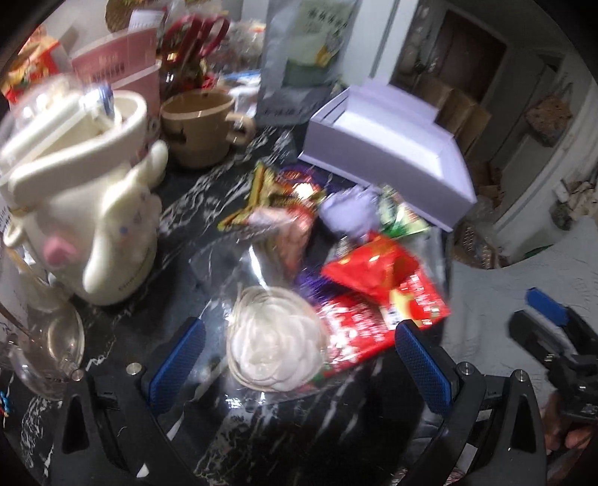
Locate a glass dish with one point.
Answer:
[45,347]

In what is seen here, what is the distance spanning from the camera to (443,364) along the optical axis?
2.67 inches

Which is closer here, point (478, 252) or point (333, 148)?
point (333, 148)

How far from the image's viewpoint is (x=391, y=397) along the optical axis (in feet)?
0.47

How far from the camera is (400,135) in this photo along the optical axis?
0.37m

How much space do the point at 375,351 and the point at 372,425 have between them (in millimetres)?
63

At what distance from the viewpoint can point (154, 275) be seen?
165 mm

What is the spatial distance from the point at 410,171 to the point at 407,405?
0.23 metres

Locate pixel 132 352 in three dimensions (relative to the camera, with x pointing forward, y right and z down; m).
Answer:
(0.129, -0.125, 0.075)

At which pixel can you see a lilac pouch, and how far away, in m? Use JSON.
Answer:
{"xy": [351, 213], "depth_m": 0.196}

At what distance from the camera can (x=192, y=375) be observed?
0.434ft

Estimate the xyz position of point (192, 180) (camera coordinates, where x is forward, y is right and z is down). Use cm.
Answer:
(22.8, -11.7, -8.1)

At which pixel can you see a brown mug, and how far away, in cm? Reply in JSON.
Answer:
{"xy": [201, 126], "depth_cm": 18.7}

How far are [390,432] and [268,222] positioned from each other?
187 mm

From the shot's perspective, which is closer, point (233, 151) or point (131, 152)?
point (131, 152)

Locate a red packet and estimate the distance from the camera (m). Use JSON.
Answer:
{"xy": [373, 273], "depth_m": 0.146}

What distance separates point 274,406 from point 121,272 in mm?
132

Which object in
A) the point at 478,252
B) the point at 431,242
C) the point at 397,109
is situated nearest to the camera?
the point at 431,242

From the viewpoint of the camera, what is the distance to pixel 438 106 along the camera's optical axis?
450 millimetres

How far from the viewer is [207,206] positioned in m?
0.21

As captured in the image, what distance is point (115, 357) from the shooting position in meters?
0.12

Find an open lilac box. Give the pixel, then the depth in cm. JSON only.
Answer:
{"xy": [389, 142], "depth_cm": 34.5}

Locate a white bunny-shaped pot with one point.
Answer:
(82, 194)
